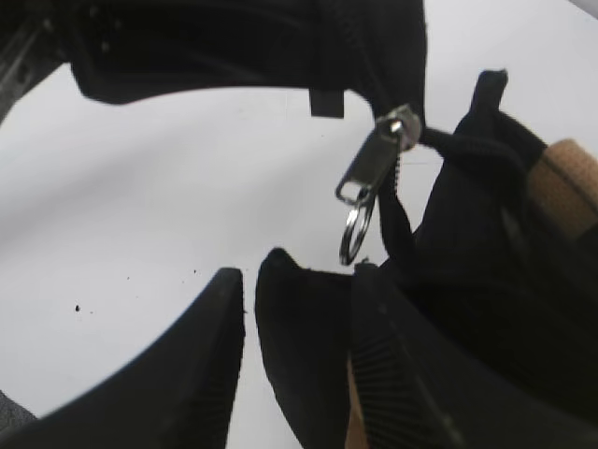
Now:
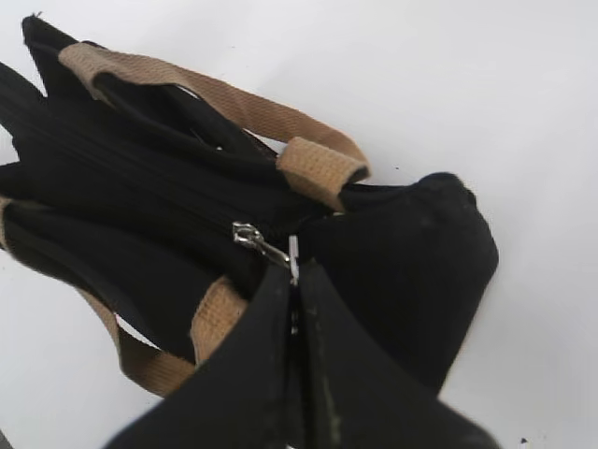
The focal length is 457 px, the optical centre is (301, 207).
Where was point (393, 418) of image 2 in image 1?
on the gripper
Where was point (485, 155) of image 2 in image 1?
out of view
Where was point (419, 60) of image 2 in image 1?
out of view
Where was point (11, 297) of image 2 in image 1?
[131, 300]
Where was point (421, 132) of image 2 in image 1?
out of view
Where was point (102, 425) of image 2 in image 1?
out of view
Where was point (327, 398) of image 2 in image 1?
on the gripper
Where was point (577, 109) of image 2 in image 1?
out of view
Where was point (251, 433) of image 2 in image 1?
on the gripper
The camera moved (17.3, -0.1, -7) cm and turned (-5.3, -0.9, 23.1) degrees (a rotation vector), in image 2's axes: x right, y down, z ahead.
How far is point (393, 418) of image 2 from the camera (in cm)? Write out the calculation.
Same point in image 1: it moves with the camera, so can't triangulate
Estimated depth ~ 6.0 cm
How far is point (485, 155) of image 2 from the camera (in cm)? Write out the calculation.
Same point in image 1: out of view, so can't triangulate
Estimated depth ~ 31.9 cm
